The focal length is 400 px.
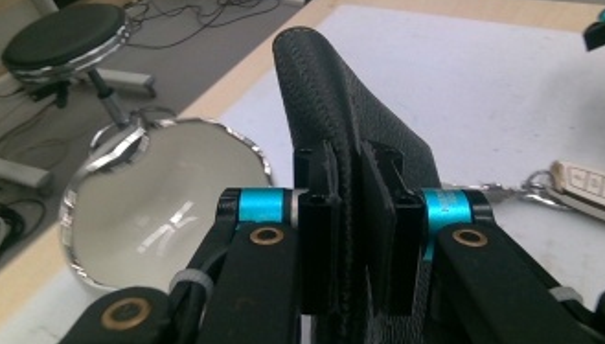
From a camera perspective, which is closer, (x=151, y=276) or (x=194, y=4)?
(x=151, y=276)

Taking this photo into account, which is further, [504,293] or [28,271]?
[28,271]

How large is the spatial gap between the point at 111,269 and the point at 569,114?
0.402m

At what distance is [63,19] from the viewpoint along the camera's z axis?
3.505 feet

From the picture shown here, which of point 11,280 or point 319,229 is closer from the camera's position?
point 319,229

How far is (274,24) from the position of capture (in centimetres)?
191.2

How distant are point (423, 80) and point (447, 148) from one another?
111 mm

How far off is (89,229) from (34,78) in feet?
2.929

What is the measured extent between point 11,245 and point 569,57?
4.883 ft

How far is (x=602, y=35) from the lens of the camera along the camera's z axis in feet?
1.087

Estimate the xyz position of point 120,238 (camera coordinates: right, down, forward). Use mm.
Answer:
(-116, 42, 256)

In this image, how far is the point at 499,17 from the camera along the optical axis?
51.8cm

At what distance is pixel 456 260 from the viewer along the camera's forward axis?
6.7cm

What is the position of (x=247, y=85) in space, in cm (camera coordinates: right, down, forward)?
(-7.0, -11.0, 51.0)

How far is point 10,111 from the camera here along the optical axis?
1.815m

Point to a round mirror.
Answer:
(160, 195)

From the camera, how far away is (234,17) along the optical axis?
204.7cm

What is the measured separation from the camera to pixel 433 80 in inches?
17.20
